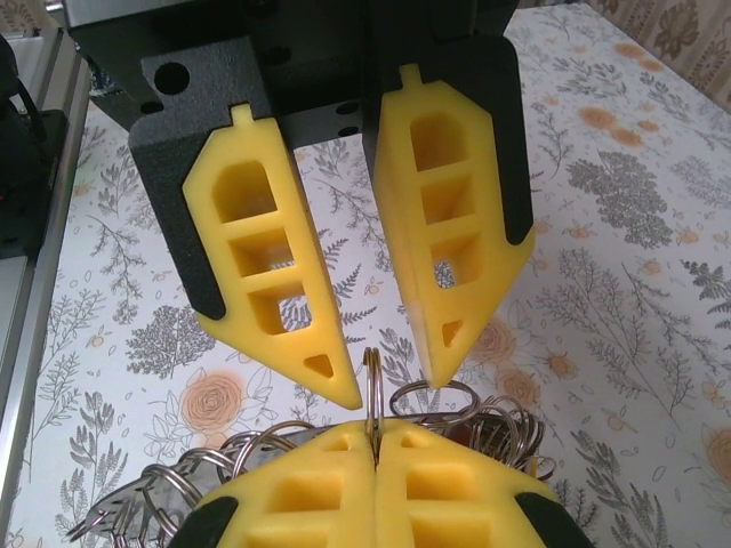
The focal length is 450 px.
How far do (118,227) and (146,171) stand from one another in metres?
0.348

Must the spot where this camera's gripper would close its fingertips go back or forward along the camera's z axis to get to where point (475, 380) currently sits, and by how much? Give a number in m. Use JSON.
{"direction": "forward", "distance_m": 0.211}

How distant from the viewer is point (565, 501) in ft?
0.851

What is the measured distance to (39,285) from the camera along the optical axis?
1.133ft

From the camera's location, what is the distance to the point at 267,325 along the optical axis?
0.307ft

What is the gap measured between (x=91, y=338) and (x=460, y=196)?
31.9cm

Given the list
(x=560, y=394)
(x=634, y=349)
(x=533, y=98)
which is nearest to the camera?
(x=560, y=394)

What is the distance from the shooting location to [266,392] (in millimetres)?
296

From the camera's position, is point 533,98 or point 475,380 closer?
point 475,380

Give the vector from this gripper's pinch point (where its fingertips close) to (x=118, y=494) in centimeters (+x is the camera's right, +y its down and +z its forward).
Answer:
(-13.6, 8.3, 14.3)

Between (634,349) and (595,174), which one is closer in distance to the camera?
(634,349)

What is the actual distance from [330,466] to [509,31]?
690mm

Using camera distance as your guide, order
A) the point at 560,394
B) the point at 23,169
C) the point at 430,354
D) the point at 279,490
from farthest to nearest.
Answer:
the point at 23,169
the point at 560,394
the point at 430,354
the point at 279,490

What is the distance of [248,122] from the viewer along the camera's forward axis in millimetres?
83

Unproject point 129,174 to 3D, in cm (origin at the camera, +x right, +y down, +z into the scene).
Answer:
(-22.9, -9.5, 42.4)

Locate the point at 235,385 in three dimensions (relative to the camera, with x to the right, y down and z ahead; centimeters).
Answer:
(-8.9, 7.5, 29.9)

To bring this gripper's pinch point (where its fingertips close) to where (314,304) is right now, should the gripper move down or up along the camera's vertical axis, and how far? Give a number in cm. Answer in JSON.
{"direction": "up", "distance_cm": 2.9}

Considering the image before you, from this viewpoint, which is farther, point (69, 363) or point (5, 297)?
point (5, 297)

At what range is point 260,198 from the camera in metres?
0.095

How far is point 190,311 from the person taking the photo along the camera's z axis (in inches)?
13.12

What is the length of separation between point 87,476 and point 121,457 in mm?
20

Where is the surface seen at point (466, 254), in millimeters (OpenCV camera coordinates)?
(22, -4, 99)

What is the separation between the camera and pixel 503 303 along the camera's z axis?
0.342m

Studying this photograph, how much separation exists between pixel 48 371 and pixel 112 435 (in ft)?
0.236

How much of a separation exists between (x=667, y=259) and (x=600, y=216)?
0.065m

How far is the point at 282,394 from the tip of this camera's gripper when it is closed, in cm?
21.6

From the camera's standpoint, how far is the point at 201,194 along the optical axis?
0.275 ft
